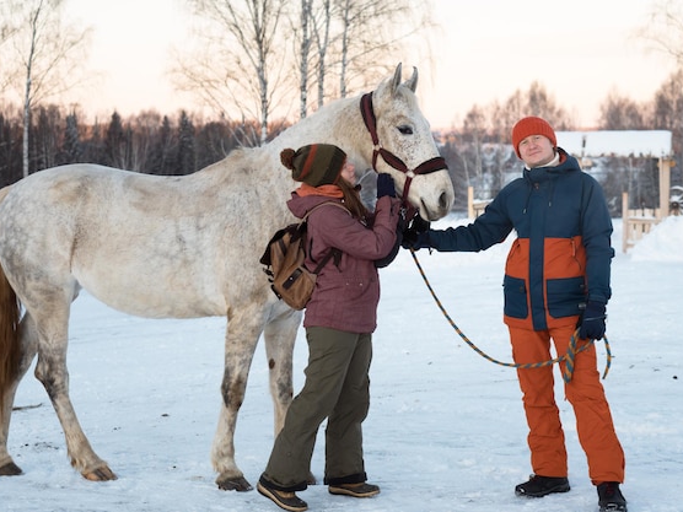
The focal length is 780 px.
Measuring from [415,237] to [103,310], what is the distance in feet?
33.9

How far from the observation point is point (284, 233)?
3619 mm

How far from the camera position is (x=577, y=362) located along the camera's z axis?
366cm

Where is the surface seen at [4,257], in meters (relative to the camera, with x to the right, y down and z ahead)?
(-1.94, 0.01, 4.46)

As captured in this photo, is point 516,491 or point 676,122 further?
point 676,122

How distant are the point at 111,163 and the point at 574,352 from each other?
46.9 metres

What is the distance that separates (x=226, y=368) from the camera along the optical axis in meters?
4.04

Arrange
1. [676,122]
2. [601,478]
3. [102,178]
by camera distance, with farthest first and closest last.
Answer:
1. [676,122]
2. [102,178]
3. [601,478]

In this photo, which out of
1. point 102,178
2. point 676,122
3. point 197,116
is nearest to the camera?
point 102,178

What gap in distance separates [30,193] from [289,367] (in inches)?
70.2

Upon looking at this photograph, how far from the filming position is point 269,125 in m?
23.0

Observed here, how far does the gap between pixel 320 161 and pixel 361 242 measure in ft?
1.39

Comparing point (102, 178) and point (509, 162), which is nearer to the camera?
point (102, 178)

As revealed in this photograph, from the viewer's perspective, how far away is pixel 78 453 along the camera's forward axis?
424cm

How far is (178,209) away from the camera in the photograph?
4.27 m

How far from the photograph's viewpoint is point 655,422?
4.99m

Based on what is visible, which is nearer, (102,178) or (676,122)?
(102,178)

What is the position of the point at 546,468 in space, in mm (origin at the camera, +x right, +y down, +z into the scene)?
(986, 1025, 3763)

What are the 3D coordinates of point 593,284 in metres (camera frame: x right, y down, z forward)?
(1.14, 0.13, 3.54)

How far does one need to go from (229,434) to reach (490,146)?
62018 mm

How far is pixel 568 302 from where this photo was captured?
366cm

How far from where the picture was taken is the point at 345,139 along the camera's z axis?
4.13m

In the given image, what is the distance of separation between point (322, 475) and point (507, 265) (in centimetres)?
150
